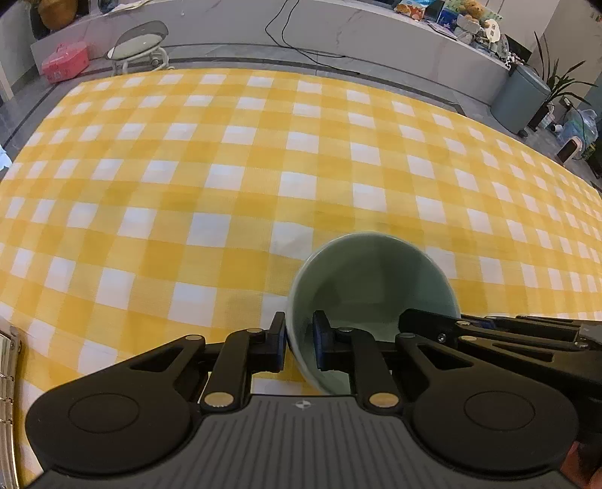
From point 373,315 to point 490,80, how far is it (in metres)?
1.657

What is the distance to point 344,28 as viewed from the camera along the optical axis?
1000 mm

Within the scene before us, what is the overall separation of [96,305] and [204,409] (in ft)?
0.509

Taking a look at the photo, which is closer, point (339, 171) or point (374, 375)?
point (374, 375)

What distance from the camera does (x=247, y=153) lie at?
230mm

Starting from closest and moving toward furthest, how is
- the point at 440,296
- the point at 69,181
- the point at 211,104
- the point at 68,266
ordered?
the point at 440,296
the point at 68,266
the point at 69,181
the point at 211,104

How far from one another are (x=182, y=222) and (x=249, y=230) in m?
0.050

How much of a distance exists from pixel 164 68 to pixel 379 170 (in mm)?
1116

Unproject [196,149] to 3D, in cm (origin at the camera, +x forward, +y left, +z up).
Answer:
(22.6, 9.4, 8.8)

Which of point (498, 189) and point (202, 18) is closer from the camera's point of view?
point (498, 189)

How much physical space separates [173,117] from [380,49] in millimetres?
1292

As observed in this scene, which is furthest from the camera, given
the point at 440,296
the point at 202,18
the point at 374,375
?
the point at 202,18

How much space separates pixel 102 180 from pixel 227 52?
1.213 metres

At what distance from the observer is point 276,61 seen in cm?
102.8

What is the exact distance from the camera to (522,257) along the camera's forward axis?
0.753 feet

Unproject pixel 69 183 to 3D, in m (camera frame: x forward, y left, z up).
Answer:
(0.192, 0.220, 0.062)

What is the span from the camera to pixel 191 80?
0.919 feet

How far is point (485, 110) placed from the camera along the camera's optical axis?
46.28 inches

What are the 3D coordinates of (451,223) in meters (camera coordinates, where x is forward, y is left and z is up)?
(0.230, -0.135, 0.023)

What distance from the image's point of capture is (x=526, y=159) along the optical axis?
0.329 meters

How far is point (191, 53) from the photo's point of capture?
102.4 cm

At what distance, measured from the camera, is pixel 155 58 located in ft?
2.882

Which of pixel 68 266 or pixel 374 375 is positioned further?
pixel 68 266
